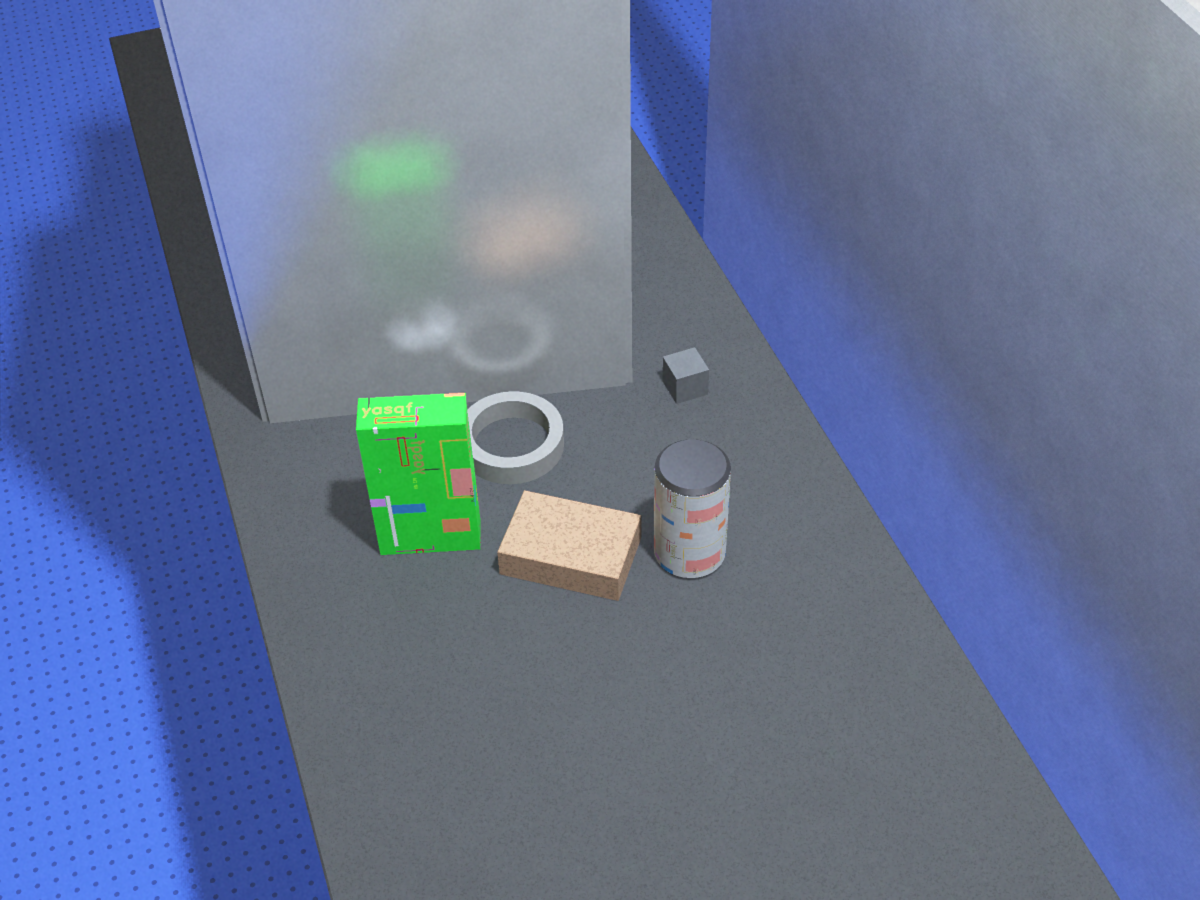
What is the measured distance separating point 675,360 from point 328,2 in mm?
511

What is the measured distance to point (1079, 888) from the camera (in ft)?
3.924

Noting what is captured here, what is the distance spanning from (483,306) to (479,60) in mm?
270

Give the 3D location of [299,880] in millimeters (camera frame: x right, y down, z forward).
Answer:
(-400, 572, 2061)

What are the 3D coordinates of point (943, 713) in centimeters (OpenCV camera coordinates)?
(28.9, 22.2, 130.6)

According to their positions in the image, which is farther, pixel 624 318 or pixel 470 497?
pixel 624 318

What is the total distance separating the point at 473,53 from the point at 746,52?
3.494ft

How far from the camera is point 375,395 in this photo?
1543 mm

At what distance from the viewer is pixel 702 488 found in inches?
51.96

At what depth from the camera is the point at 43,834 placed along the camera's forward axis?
2.115 m

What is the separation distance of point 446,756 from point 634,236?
68.9 cm

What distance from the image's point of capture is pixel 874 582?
1401 mm

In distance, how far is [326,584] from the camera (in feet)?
4.633

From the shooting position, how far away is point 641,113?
3223mm

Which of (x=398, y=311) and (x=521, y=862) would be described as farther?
(x=398, y=311)

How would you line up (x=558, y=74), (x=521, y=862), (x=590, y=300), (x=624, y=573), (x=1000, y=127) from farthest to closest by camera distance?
(x=1000, y=127)
(x=590, y=300)
(x=624, y=573)
(x=558, y=74)
(x=521, y=862)

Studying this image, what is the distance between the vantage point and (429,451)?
133.4 cm
